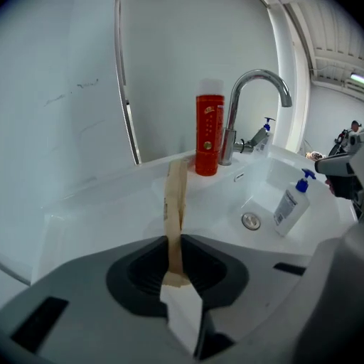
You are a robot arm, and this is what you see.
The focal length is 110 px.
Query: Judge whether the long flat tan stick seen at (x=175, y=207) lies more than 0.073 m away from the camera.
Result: yes
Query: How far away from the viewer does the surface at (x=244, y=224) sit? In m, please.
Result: 0.303 m
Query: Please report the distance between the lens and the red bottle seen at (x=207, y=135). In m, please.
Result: 0.208 m
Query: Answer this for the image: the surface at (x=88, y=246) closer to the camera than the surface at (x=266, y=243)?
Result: yes
